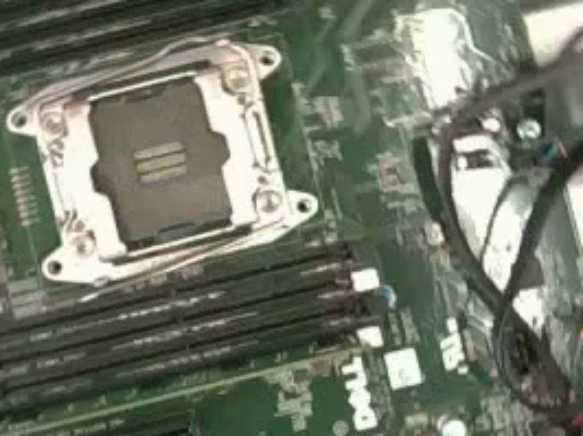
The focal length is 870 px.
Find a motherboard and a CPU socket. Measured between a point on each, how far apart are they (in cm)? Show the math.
Motherboard: at (69, 218), depth ≈ 32.4 cm
CPU socket: at (156, 152), depth ≈ 32.3 cm
Difference in the image plane ≈ 4.1 cm
Depth difference = 32.4 − 32.3 = 0.1 cm
Total distance = √(difference in the image plane² + depth difference²) = √(4.1² + 0.1²) = 4.1 cm
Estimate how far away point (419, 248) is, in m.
0.32
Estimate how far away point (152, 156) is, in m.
0.32
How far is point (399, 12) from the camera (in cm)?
32.4
